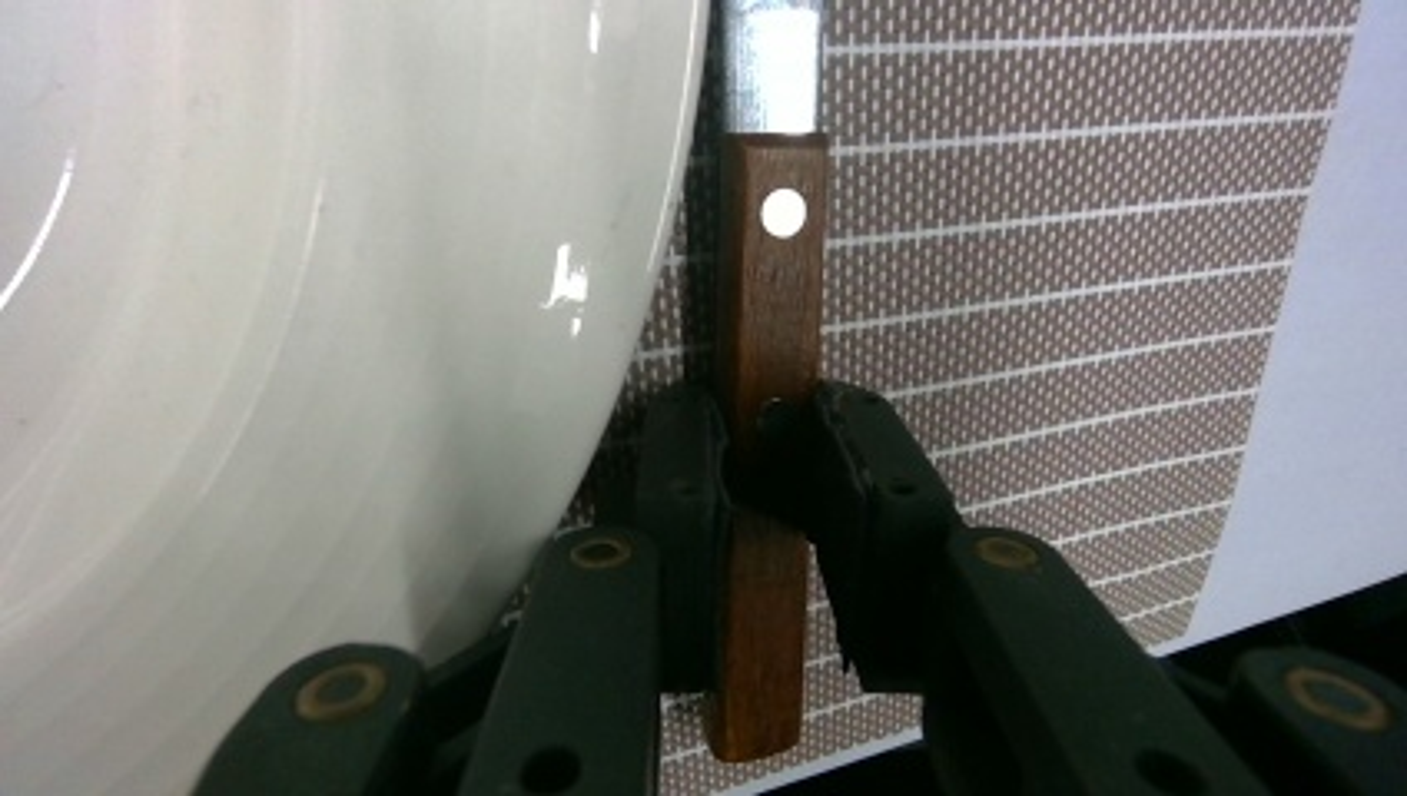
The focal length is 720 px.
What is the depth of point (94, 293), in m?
0.07
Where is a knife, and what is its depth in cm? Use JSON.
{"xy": [774, 140], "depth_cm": 7.9}
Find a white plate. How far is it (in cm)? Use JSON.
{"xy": [340, 190], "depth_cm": 5.7}
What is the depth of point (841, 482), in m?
0.08
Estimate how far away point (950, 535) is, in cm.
7.1
